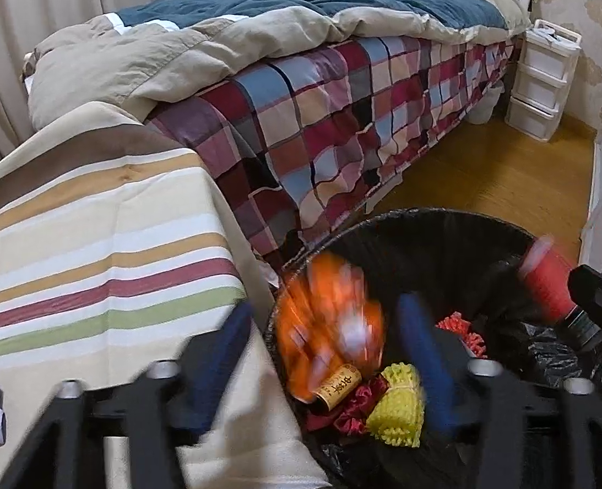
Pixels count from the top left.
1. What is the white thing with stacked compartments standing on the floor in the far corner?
A small plastic drawer unit
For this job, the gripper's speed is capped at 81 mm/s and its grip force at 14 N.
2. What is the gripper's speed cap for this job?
The gripper's speed is capped at 81 mm/s.
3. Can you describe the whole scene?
Dark gripper parts reach in from the bottom and right edges, over a striped cloth and an open bin with a black liner. Inside or above the bin are a blurry orange item, a cork, a yellow netted item and some red pieces. Behind it are a bed with a plaid cover, a wooden floor and a white drawer unit.
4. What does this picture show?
A robot's or hand-held gripper's view of a bin lined with a black bag, with a few colorful items in it, next to beds in a bedroom.
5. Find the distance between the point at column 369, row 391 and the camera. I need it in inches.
Approx. 10.7 in
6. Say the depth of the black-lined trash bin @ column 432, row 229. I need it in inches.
Approx. 11.4 in
